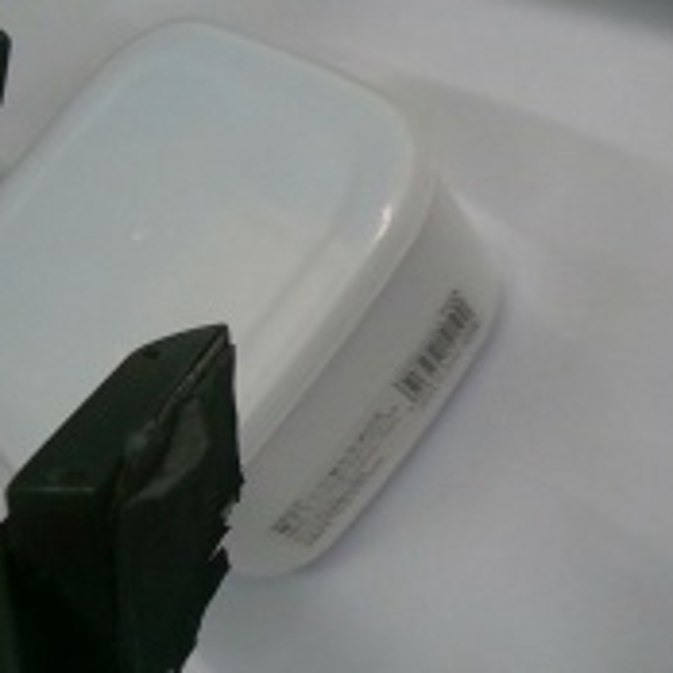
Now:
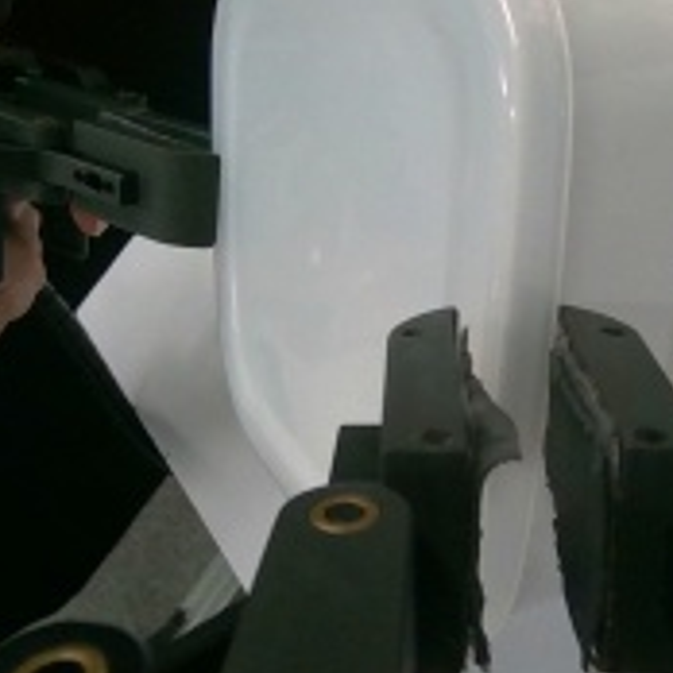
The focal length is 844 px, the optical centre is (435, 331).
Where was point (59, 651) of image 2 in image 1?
on the gripper
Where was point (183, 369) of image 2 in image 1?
out of view
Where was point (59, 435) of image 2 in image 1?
out of view
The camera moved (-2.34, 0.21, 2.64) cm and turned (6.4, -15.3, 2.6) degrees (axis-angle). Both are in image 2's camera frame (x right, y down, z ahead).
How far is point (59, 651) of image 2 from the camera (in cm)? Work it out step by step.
Same point in image 1: it moves with the camera, so can't triangulate
Depth by eye ≈ 5.5 cm
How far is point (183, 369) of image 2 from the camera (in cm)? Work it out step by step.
Same point in image 1: out of view, so can't triangulate
Depth by eye ≈ 39.7 cm
